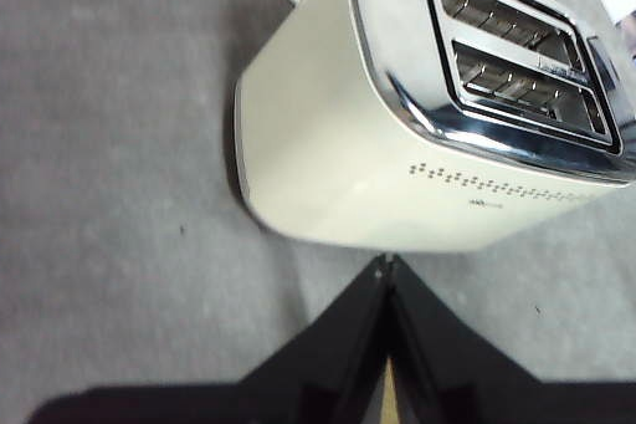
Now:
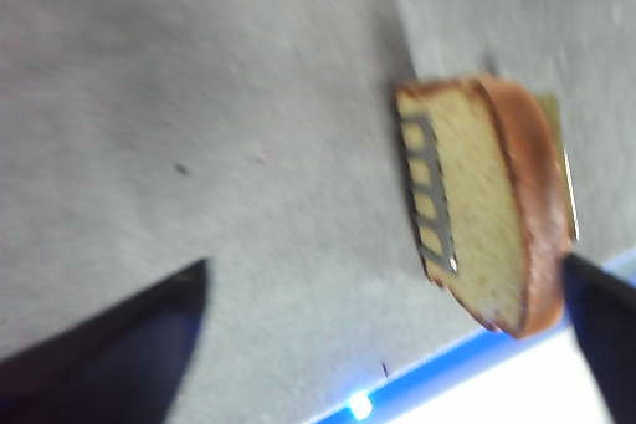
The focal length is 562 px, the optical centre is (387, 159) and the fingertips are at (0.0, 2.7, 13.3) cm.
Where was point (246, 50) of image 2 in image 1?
[175, 317]
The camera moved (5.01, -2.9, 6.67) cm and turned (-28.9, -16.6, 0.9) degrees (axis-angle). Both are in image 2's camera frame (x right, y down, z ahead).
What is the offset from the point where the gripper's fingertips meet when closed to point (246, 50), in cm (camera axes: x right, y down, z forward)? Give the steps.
In image 1: (175, 317)
Lens distortion: small
Without the rotation = (175, 317) rotated by (28.9, 16.6, -0.9) degrees = (351, 26)
Disparity in x = 351 - 246 = 105 px
Pixels from centre = 351 - 387 = -36 px
Depth = (focal length * move right - pixels from centre * move ahead) / disparity = (562 * 5.01 - (-36) * 6.67) / 105 = (2815.62 - (-240.12)) / 105 = 3055.74 / 105 = 29.1 cm
Right of the camera = (x - centre x) * depth / focal length = (246 - 387) * 29.1 / 562 = -7.3 cm
Down from the camera = (y - centre y) * depth / focal length = (50 - 159) * 29.1 / 562 = -5.6 cm
Offset = (right, down, depth) - fingertips = (-7.3, -5.6, 29.1) - (0.0, 2.7, 13.3) = (-7.3, -8.3, 15.8) cm
Between the fingers? no
